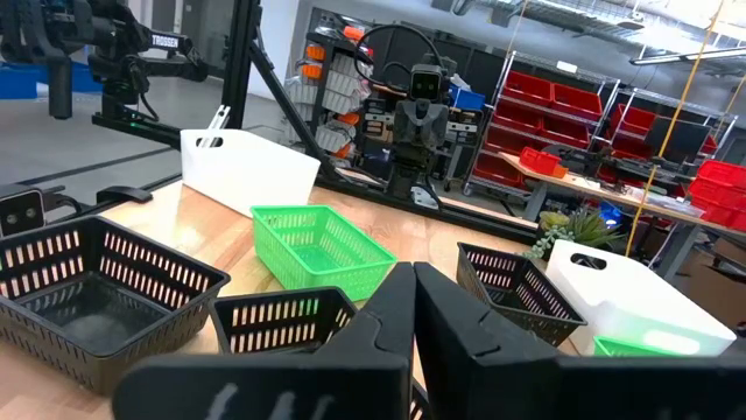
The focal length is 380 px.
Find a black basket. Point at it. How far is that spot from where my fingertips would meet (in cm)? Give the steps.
Where the fingertips would meet: at (410, 277), depth ~ 10.9 cm
Black basket: at (105, 293), depth ~ 31.6 cm
Forward = object depth - fingertip depth = 31.6 - 10.9 = 20.7 cm
Right of the fingertips ~ -23.6 cm
Down from the fingertips ~ 4.9 cm
Total distance = sqrt(forward**2 + right**2 + down**2) = sqrt(20.7**2 + (-23.6)**2 + 4.9**2) = 31.8 cm
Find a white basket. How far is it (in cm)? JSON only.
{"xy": [635, 310], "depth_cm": 37.7}
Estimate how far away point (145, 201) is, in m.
0.49
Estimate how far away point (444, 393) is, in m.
0.07
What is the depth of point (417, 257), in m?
0.55
